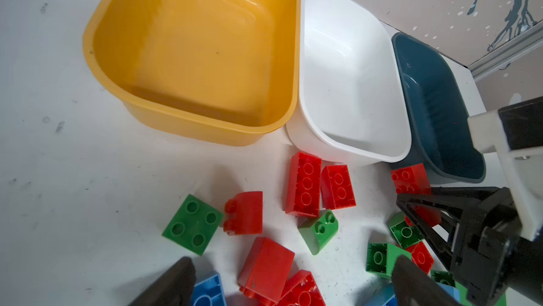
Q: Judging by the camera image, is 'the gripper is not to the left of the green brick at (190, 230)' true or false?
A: true
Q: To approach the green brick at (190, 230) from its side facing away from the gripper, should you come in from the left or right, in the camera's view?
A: left
